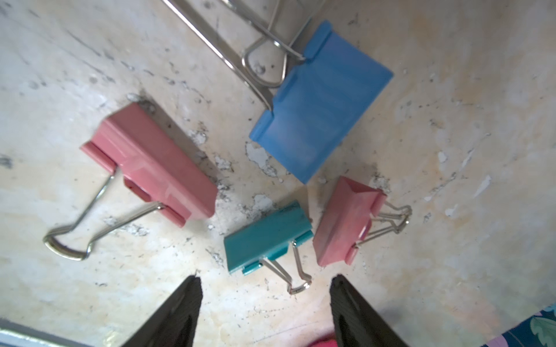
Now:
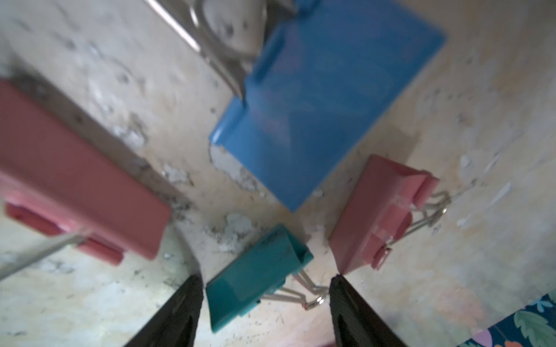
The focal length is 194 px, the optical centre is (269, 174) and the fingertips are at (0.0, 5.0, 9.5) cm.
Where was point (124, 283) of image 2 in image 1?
[178, 248]
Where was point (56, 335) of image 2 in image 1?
[125, 289]
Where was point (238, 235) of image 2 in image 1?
[262, 213]
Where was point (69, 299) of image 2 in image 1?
[139, 258]
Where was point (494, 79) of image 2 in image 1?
[454, 92]
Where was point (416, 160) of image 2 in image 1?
[399, 157]
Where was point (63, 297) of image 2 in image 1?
[137, 255]
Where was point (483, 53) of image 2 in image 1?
[441, 74]
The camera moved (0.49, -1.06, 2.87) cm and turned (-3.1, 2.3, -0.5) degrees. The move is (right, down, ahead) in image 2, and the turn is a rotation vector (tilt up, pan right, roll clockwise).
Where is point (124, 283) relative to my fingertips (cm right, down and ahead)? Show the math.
Match in image 1: (178, 248)
Lens distortion: small
Without the rotation = (178, 248) rotated by (3.1, -2.3, 0.5) degrees = (170, 237)
Parallax in x = 170 - 124 = 46 px
Pixels from centre = 170 - 269 = -99 px
Depth = (focal length × move right - pixels from centre × move ahead) / parallax = (194 × 0.49 - (-99) × 2.87) / 46 = (95.06 - (-284.13)) / 46 = 379.19 / 46 = 8.2 cm
Right of the camera ≈ -6.2 cm
Down from the camera ≈ 4.3 cm
From the fingertips = (right, down, depth) - fingertips = (-6.2, 4.3, 8.2) - (0.0, 5.0, 9.5) = (-6.2, -0.7, -1.3) cm
Between the fingers? no
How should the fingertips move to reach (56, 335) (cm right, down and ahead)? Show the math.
Match in image 1: (125, 289)
Lens distortion: small
Without the rotation = (125, 289) rotated by (3.1, -2.3, 0.5) degrees = (116, 277)
Parallax in x = 116 - 56 = 60 px
Pixels from centre = 116 - 269 = -153 px
Depth = (focal length × move right - pixels from centre × move ahead) / parallax = (194 × 0.49 - (-153) × 2.87) / 60 = (95.06 - (-439.11)) / 60 = 534.17 / 60 = 8.9 cm
Right of the camera ≈ -9.8 cm
Down from the camera ≈ 7.0 cm
From the fingertips = (right, down, depth) - fingertips = (-9.8, 7.0, 8.9) - (0.0, 5.0, 9.5) = (-9.8, 2.0, -0.6) cm
Between the fingers? no
